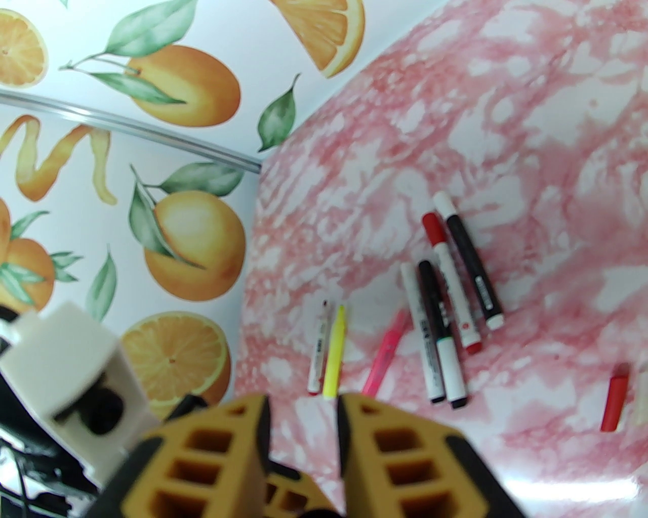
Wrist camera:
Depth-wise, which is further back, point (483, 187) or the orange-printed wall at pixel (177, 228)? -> the orange-printed wall at pixel (177, 228)
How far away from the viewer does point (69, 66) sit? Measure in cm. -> 52.0 centimeters
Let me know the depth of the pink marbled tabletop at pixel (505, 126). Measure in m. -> 0.261 meters
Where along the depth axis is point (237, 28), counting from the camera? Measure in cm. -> 48.0 centimeters
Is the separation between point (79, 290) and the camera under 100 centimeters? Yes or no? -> yes
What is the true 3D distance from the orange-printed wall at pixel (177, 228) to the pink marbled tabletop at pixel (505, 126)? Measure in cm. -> 72.7 centimeters
